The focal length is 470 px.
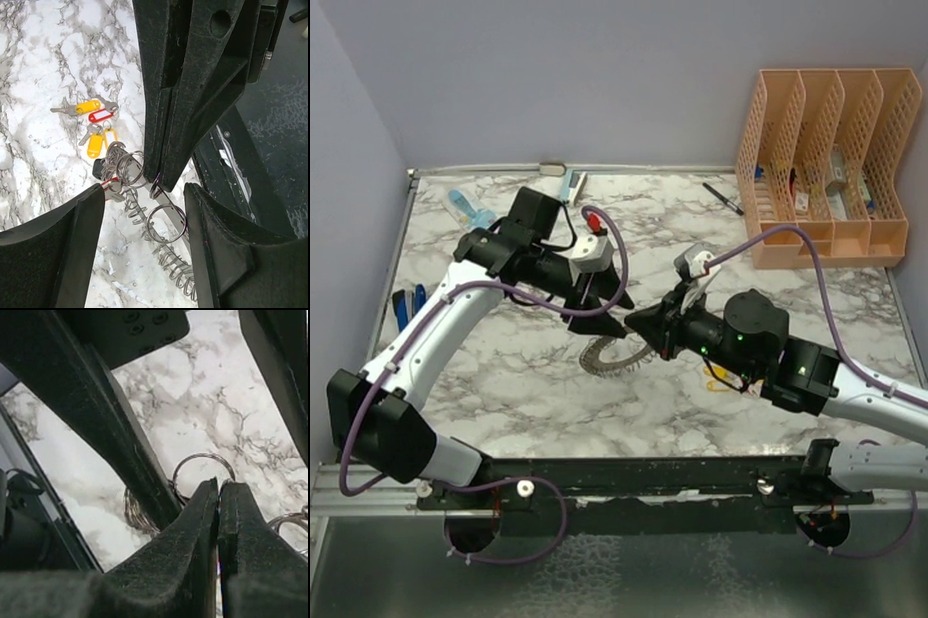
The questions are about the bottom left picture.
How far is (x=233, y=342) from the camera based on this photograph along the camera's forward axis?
0.551 metres

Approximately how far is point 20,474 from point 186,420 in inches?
7.96

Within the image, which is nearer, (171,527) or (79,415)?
(171,527)

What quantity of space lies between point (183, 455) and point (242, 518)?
40.5 cm

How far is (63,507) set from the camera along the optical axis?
21.90 inches

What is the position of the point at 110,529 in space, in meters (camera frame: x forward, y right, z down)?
(0.513, -0.043, 0.067)

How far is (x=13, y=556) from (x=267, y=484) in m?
0.255

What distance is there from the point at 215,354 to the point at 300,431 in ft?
1.388

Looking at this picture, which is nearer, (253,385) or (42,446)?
(253,385)

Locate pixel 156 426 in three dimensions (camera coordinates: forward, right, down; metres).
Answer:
(0.546, 0.005, -0.043)

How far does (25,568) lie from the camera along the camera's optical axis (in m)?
0.514

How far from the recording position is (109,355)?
18.1 centimetres

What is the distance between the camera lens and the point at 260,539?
9.4 cm

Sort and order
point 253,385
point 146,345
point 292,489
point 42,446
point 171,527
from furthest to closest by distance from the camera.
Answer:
point 42,446, point 253,385, point 292,489, point 146,345, point 171,527

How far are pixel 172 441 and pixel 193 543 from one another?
43.3 cm

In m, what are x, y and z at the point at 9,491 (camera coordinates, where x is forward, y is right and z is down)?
(0.579, -0.160, 0.031)

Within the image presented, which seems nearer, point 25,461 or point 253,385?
point 253,385

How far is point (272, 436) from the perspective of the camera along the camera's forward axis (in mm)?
471

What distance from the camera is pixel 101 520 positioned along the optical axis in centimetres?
52.3

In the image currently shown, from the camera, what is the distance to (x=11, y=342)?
12.6 cm

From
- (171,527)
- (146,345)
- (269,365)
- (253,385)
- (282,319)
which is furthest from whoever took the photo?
(253,385)

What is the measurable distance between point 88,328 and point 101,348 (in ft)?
0.042

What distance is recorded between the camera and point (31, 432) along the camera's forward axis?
0.636 m
